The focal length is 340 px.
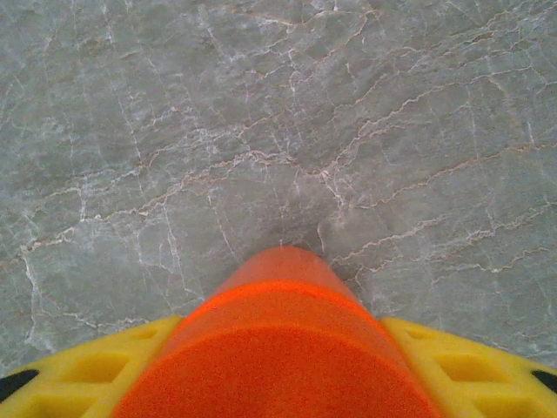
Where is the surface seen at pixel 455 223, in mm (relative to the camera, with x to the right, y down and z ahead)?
(77, 8, 151)

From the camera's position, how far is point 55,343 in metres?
0.16

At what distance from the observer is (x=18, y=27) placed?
6.56 inches

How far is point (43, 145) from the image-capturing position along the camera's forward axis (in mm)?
162

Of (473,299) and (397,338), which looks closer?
(397,338)

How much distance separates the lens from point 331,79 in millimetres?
158

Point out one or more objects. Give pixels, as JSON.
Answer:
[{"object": "orange bottle", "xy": [278, 348]}]

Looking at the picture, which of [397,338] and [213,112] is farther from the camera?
[213,112]

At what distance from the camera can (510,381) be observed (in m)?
0.06

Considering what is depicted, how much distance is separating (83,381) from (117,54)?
15.0cm

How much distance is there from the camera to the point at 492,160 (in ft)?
0.50

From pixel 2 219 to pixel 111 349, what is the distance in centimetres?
13.4

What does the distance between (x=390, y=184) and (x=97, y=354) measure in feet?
0.42

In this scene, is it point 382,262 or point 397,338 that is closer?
point 397,338

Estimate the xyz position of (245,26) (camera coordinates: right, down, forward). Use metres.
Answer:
(-0.017, -0.086, 0.161)

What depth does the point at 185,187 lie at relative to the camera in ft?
0.52

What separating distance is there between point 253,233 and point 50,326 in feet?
0.34

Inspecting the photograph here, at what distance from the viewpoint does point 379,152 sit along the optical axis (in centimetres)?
15.5
